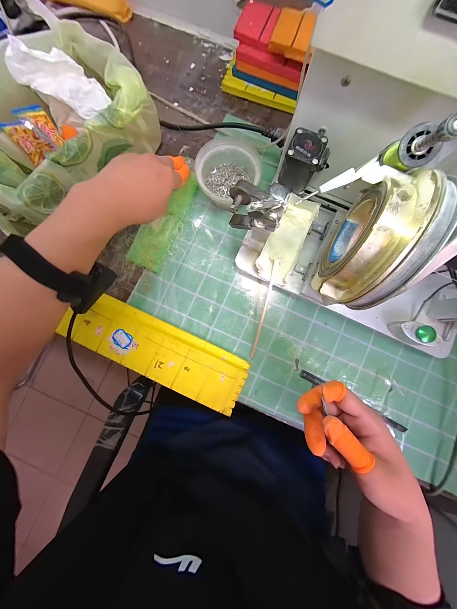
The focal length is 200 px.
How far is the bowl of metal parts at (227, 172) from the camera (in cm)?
32.9
